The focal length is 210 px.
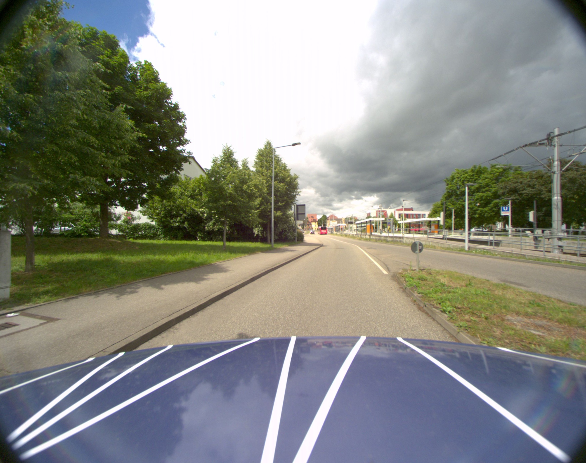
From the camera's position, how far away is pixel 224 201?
501 inches

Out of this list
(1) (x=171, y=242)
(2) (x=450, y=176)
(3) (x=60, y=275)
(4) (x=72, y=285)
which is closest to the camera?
(4) (x=72, y=285)

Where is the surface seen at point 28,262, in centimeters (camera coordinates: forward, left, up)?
(536, 692, -73)

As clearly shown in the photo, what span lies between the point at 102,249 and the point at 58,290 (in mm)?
7250

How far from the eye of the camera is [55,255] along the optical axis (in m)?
8.72

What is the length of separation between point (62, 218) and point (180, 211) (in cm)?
845

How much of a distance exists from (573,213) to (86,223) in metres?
47.4

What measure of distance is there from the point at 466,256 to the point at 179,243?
20.6m

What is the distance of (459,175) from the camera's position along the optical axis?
38.5 metres

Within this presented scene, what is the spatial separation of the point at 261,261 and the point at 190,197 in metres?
17.3

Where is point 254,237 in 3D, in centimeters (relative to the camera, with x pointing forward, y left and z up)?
(2461, 469, -42)

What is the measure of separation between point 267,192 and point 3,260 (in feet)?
52.6

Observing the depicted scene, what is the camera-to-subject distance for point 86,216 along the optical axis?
57.1 feet

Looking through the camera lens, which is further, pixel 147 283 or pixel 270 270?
pixel 270 270

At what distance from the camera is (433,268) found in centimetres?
843

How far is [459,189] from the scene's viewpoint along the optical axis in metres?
37.7

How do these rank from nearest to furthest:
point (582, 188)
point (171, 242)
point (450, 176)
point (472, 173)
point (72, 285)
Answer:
point (72, 285) → point (171, 242) → point (582, 188) → point (472, 173) → point (450, 176)

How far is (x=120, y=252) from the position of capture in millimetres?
10519

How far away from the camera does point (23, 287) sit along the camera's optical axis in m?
4.77

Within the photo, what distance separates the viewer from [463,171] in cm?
4139

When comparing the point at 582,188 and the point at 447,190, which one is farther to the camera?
the point at 447,190

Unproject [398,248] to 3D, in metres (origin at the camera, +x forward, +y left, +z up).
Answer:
(16.98, -8.65, -1.24)

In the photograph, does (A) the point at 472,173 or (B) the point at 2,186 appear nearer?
(B) the point at 2,186
